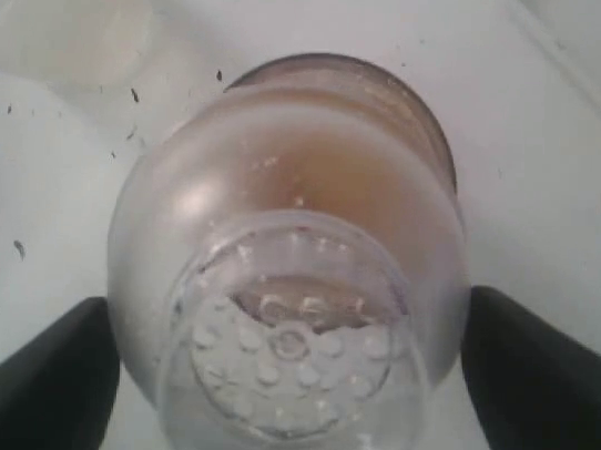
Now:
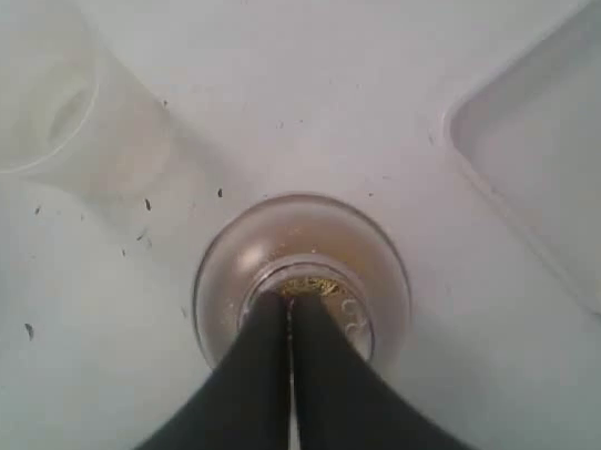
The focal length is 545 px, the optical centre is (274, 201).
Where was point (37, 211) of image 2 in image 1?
[9, 109]
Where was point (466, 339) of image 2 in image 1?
[523, 232]
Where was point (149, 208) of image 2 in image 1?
[137, 101]
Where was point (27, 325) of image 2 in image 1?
[16, 242]
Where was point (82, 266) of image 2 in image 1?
[68, 173]
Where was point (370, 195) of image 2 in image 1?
[404, 65]
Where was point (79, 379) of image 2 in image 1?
hidden
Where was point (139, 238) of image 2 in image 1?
[128, 138]
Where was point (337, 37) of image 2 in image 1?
out of view
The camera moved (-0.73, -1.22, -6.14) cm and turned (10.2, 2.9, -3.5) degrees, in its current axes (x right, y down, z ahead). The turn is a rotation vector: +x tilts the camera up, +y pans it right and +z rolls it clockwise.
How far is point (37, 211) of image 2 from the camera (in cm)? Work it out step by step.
Same point in image 1: (9, 109)
Lens distortion: small
With the camera's turn undone = (9, 109) rotated by (-10.2, -2.9, 3.5) degrees = (-18, 189)
Disparity in x = -18 - 37 = -55 px
Pixels from centre = -18 - 274 = -292 px
Depth = (focal length · move right - pixels from centre · move ahead) / disparity = (545 · (-0.73) - (-292) · (-6.14)) / (-55) = (-397.85 - 1792.88) / (-55) = -2190.73 / (-55) = 39.8 cm
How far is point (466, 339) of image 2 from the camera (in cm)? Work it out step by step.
Same point in image 1: (523, 232)
Lens distortion: small
With the camera's turn undone = (523, 232) rotated by (-10.2, -2.9, 3.5) degrees = (492, 344)
Disparity in x = 492 - 466 = 26 px
Pixels from centre = 492 - 274 = 218 px
Depth = (focal length · move right - pixels from centre · move ahead) / disparity = (545 · (-0.73) - 218 · (-6.14)) / 26 = (-397.85 - (-1338.52)) / 26 = 940.67 / 26 = 36.2 cm
